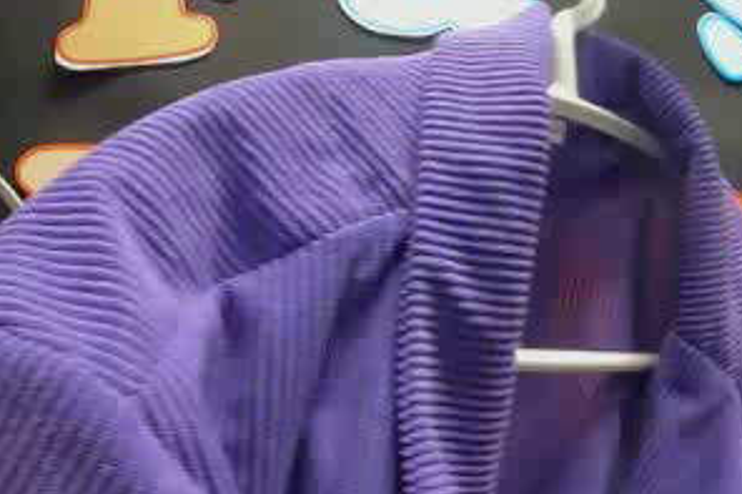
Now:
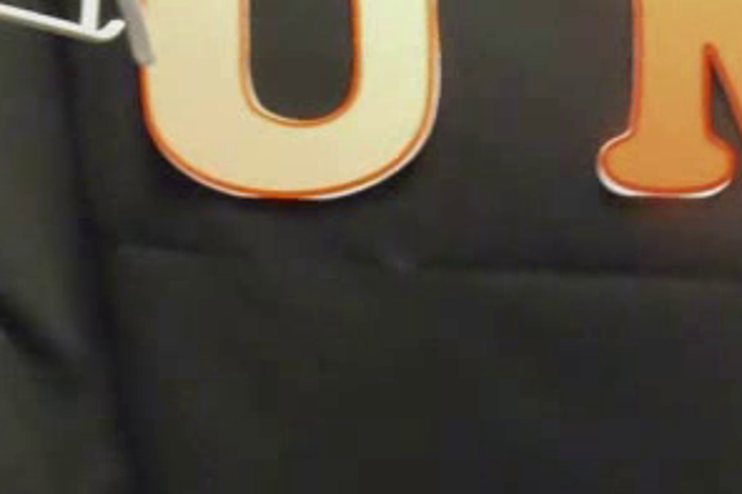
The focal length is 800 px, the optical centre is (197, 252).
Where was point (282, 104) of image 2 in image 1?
hidden
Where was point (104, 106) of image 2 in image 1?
out of view
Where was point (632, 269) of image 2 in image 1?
out of view
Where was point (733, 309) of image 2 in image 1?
out of view
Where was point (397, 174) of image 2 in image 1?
hidden
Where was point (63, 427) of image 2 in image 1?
out of view
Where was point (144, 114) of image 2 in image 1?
hidden
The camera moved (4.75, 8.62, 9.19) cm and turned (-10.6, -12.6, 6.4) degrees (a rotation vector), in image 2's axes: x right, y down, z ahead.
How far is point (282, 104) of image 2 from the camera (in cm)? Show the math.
Same point in image 1: hidden, so can't triangulate
Depth ≈ 69.1 cm
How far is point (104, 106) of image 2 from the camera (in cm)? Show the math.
Same point in image 1: out of view, so can't triangulate
Depth ≈ 78.7 cm
